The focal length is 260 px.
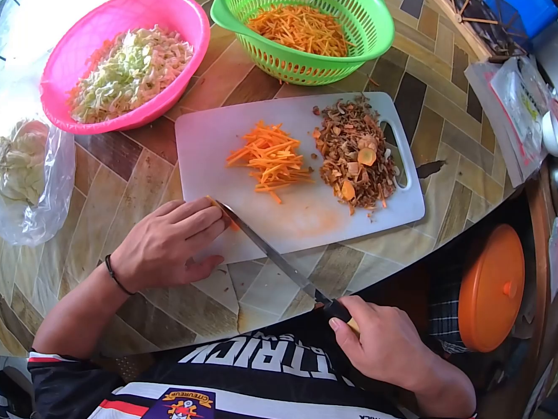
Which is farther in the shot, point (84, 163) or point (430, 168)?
point (430, 168)

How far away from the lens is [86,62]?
0.906 feet

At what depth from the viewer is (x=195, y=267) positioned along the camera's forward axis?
10.83 inches

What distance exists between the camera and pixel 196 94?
32.6cm

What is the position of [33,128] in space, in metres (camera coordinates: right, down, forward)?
(-0.352, -0.118, 0.234)

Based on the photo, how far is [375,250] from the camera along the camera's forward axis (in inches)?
13.28

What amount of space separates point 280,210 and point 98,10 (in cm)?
41.2

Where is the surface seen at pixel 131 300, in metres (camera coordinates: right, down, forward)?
(-0.187, 0.123, 0.281)

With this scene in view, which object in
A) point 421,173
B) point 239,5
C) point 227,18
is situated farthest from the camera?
point 421,173

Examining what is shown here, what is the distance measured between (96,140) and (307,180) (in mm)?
306

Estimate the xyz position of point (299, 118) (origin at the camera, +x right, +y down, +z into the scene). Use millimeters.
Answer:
(30, -121, 334)

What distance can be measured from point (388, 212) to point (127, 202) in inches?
13.88

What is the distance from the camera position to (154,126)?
31.1cm

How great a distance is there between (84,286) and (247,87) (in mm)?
338

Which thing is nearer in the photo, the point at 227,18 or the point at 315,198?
the point at 227,18

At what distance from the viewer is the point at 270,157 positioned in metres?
0.294

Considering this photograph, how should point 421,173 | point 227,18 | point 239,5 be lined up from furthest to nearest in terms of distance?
1. point 421,173
2. point 239,5
3. point 227,18

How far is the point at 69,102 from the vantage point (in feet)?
0.806

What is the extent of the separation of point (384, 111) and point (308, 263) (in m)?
0.253

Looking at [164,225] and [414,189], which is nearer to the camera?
[164,225]

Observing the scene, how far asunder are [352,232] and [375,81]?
25.0 cm

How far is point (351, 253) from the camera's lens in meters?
0.331

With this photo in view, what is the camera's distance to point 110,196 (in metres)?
0.291
